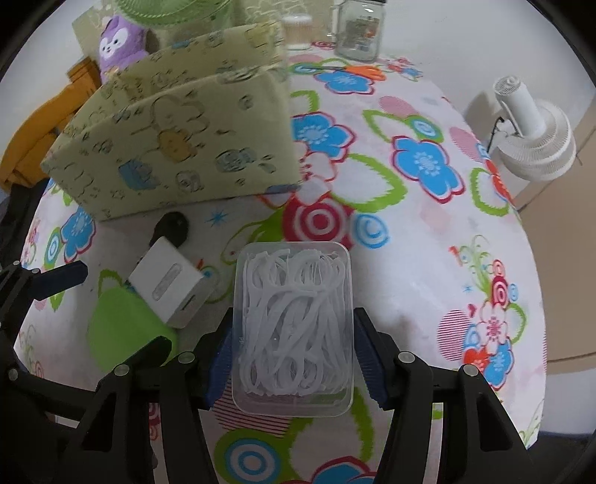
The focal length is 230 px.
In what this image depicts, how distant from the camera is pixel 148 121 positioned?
8.5 cm

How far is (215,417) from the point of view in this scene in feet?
0.367

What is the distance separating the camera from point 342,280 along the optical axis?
115mm

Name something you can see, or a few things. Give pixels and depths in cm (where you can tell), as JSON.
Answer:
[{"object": "glass jar", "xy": [359, 29]}, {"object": "flowered cloth", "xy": [421, 167], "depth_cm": 17.9}, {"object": "white fan", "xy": [532, 134]}]

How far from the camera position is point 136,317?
5.02 inches

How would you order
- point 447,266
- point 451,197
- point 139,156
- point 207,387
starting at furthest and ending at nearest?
point 451,197 > point 447,266 > point 139,156 > point 207,387

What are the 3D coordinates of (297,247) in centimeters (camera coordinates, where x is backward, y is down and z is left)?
(-12.1, -0.4, -0.1)

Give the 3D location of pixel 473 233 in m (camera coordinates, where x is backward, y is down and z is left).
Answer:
(-0.154, -0.018, -0.152)

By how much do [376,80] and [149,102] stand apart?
30.7 centimetres

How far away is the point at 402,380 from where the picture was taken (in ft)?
0.213

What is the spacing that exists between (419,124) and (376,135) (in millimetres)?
74

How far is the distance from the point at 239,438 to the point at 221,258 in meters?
0.122

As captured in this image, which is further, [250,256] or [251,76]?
[250,256]

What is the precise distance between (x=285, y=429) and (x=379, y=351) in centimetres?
8.6

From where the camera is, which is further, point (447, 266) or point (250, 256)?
point (447, 266)

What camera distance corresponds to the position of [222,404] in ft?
0.379

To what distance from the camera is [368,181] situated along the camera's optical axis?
0.172 meters

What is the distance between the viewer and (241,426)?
0.110 meters
